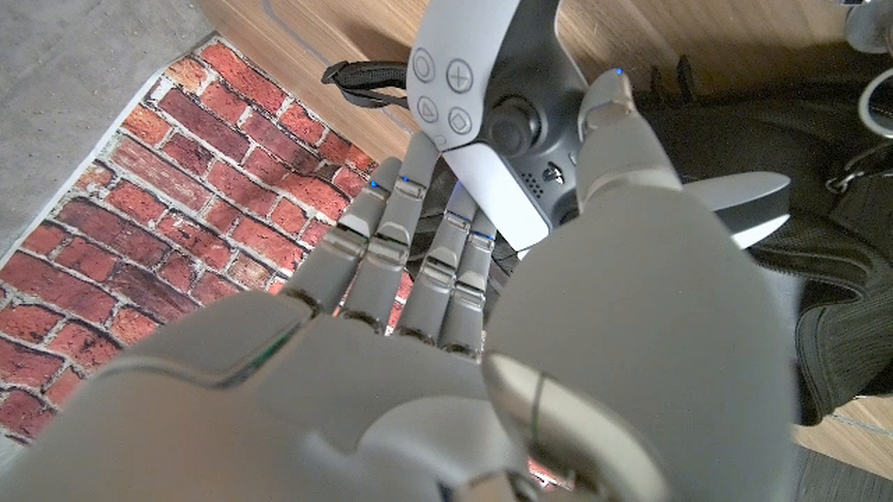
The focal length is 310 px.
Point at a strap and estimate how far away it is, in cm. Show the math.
Location: (360, 77)
Opposite edges: (364, 62), (364, 106)
Apparent size = 106 - 62 = 44 px
Real size ≈ 5.0 cm
Depth = focal length * real size / apparent size = 310 * 5.0 / 44 = 35.2 cm
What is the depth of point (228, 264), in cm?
67.7
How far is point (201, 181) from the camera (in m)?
0.704
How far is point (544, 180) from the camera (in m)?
0.117
